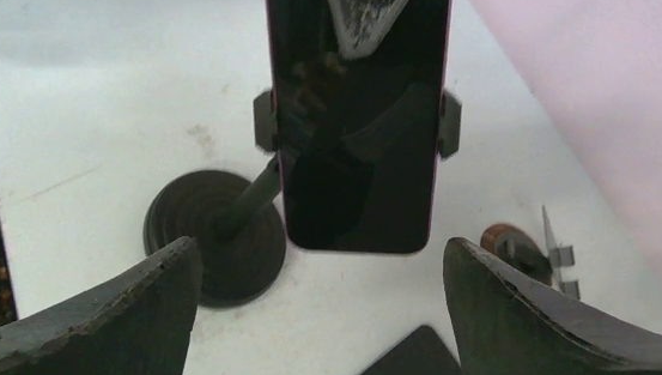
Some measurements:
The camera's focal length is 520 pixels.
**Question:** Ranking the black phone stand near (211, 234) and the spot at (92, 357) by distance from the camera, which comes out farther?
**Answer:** The black phone stand near (211, 234)

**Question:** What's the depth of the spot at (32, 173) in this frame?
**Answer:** 373 mm

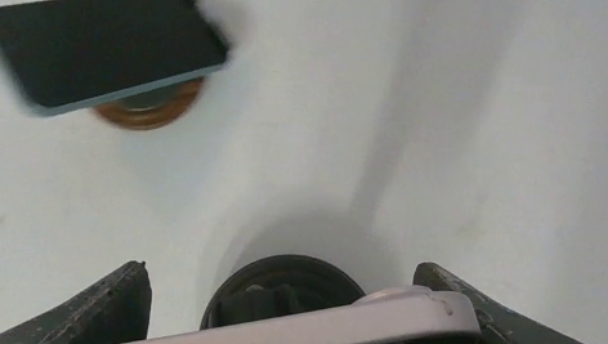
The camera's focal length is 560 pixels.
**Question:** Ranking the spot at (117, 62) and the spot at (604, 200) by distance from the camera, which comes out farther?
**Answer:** The spot at (604, 200)

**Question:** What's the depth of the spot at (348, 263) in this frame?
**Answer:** 374 mm

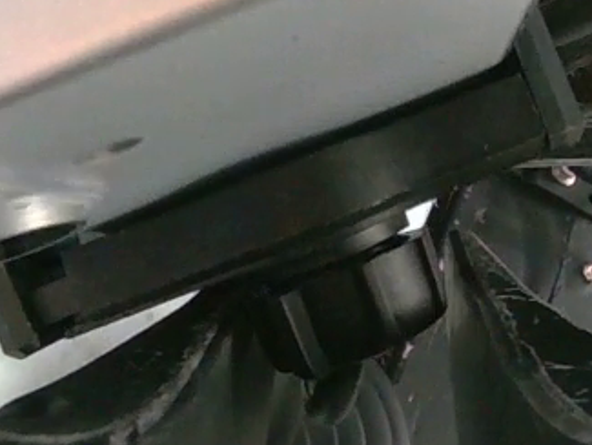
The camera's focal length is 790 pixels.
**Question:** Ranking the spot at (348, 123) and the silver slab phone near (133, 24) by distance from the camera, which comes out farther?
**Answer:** The spot at (348, 123)

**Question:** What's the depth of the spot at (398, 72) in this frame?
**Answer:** 78 mm

